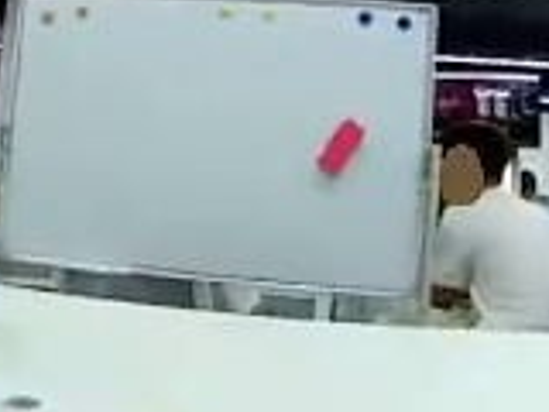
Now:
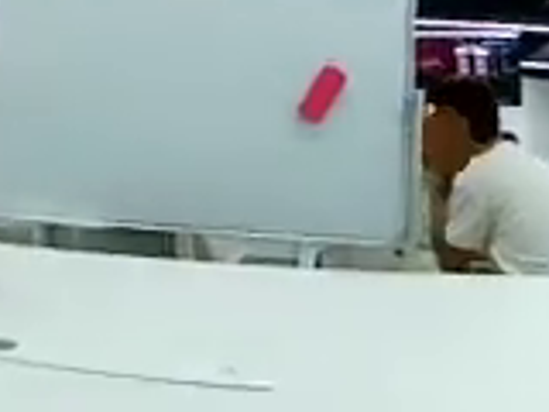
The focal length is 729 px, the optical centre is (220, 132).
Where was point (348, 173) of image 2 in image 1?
[364, 225]
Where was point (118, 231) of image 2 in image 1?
[137, 277]
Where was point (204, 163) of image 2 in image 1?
[223, 213]
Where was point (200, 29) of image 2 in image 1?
[222, 81]
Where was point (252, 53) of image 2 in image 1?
[272, 106]
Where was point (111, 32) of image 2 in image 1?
[134, 82]
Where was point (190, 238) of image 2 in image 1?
[208, 286]
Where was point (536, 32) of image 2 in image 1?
out of view
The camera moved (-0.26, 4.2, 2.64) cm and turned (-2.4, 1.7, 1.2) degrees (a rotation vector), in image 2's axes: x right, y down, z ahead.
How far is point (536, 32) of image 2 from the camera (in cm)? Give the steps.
Match in image 1: out of view, so can't triangulate
Estimated depth ≈ 491.6 cm
